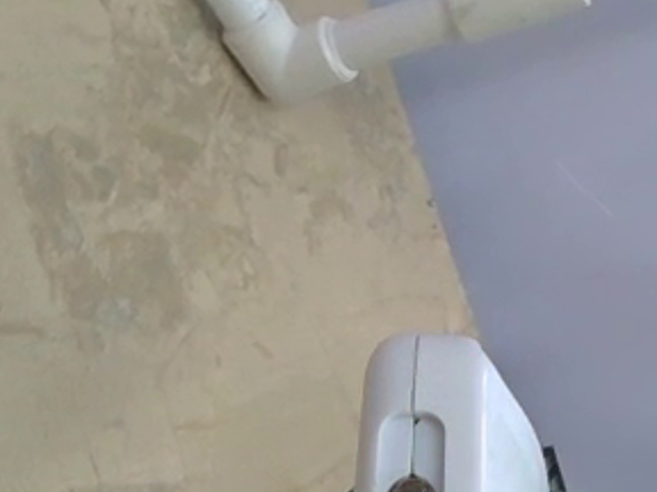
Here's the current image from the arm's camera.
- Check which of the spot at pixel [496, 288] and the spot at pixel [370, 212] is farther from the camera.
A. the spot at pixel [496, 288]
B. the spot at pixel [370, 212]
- A. the spot at pixel [496, 288]
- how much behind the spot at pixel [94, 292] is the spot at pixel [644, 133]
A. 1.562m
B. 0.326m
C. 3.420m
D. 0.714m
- B. 0.326m
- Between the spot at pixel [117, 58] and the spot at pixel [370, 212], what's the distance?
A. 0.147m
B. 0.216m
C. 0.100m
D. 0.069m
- B. 0.216m
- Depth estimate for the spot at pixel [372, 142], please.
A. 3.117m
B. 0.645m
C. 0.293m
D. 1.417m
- B. 0.645m
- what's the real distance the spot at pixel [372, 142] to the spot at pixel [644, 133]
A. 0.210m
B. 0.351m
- A. 0.210m
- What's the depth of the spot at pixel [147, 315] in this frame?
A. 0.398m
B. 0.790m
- A. 0.398m
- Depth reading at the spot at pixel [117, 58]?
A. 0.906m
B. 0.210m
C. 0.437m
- C. 0.437m
